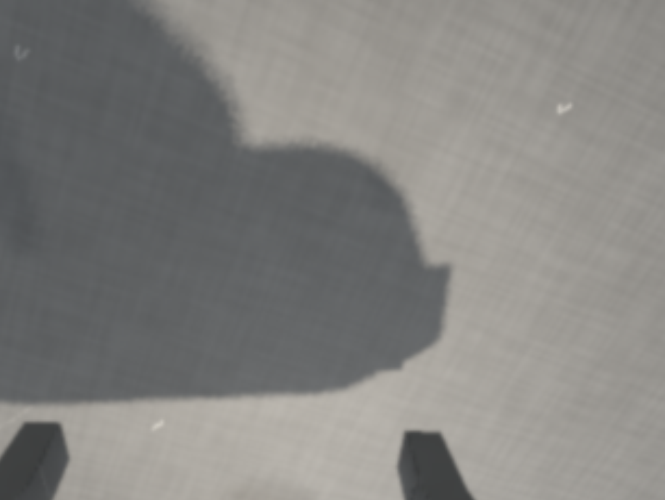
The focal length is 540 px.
Q: Give the 3D distance separating the spot at (244,342) and the spot at (509,29). I need it in m. No need to be exact. Number only.
A: 0.12
Q: What's the range from the camera to the spot at (509,29) (m)? No need to be exact. Number only.
A: 0.15
Q: Estimate the camera's range to the spot at (348,233). I need it in m. No need to be exact. Number only.
A: 0.16
Q: Does the spot at (611,72) lie farther from the camera than the spot at (177,16)? (yes/no)
A: Yes.
Q: How far back from the lens is the spot at (235,314) (m)? No need to be exact. Number only.
A: 0.17
Q: What's the distance to the spot at (244,342) from the camera position (m)? No need to be exact. Number only.
A: 0.17
